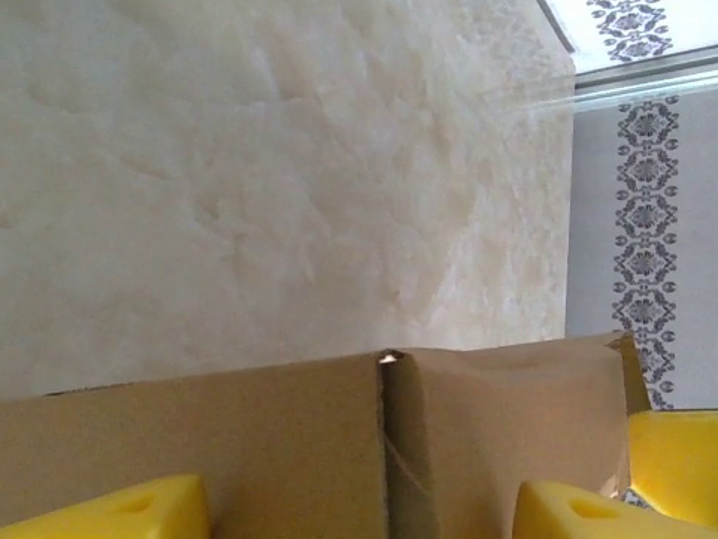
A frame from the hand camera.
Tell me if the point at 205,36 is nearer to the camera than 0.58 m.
Yes.

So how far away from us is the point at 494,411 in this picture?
0.101 m.

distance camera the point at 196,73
0.248 m.

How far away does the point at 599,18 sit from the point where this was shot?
0.671 m.

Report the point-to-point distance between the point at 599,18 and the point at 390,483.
0.721 m.

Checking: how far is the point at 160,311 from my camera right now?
0.230 m.

